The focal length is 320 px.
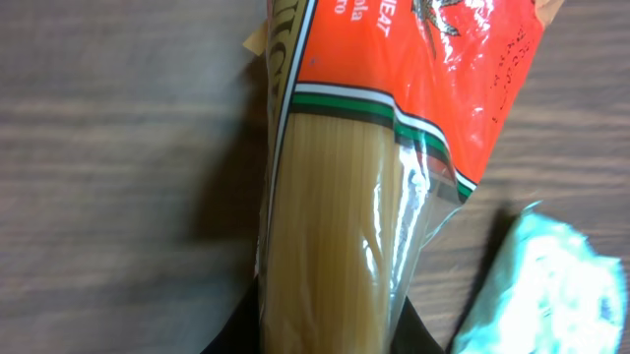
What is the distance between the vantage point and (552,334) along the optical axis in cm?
14.3

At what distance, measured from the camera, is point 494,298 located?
0.495 ft

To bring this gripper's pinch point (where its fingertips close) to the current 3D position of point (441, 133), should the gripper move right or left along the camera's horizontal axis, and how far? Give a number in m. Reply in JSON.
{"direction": "right", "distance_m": 0.027}

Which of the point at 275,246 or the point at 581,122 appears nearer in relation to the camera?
the point at 275,246

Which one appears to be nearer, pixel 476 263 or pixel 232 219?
pixel 232 219

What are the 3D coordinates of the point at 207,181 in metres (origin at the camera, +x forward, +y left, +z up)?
(0.134, 0.046, -0.001)

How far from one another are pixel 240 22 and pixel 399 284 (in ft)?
0.415

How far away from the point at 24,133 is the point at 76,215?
0.119ft

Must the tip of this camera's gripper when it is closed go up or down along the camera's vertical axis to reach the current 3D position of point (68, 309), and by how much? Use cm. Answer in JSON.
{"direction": "down", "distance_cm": 1.8}

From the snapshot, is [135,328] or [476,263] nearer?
[135,328]

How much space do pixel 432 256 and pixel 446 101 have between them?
10.6cm

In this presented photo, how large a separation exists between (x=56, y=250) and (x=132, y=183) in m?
0.038

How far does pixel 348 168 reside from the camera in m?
0.055

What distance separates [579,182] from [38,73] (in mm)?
262

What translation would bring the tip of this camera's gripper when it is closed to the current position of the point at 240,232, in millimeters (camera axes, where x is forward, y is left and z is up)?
(42, 32, 10)

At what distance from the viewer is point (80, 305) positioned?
0.125 metres

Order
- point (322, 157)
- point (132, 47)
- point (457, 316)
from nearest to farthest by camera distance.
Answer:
point (322, 157) < point (132, 47) < point (457, 316)

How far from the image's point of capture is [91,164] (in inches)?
4.91

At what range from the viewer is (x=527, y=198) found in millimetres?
169

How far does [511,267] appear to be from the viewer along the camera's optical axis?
14.7 centimetres

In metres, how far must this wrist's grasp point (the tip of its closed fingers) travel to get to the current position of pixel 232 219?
0.056

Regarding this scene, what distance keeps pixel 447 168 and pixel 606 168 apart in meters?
0.177

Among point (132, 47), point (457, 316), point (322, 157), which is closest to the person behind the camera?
point (322, 157)

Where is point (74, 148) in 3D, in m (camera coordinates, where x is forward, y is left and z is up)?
(0.123, 0.094, 0.011)

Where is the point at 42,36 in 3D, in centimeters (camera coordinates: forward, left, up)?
(12.1, 10.5, 5.4)

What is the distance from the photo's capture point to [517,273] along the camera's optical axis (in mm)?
145

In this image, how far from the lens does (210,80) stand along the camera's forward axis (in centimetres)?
13.4
